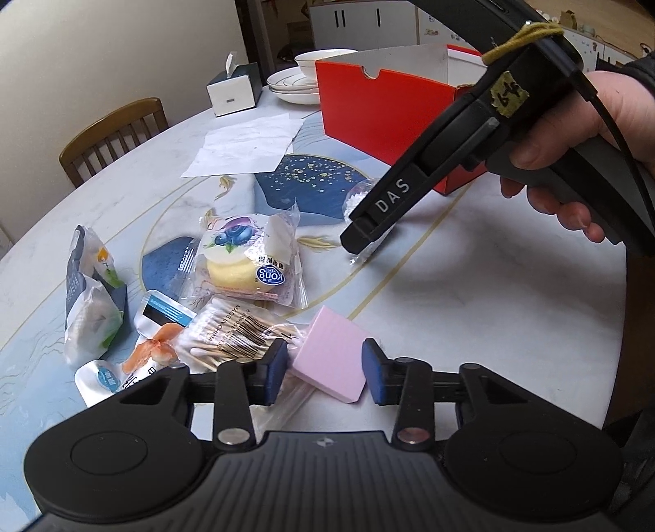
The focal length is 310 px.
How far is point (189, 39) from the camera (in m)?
0.898
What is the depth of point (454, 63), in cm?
40.9
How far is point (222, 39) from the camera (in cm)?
100.2
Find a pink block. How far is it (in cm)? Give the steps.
Pixel: (330, 360)
Edge pixels: (319, 389), (355, 324)
Size in pixels = sqrt((355 - 319)^2 + (389 - 324)^2) = 74 px
Real size ≈ 3.9 cm
Distance from the camera = focal length * real size / size in pixels = 310 * 3.9 / 74 = 16.3 cm
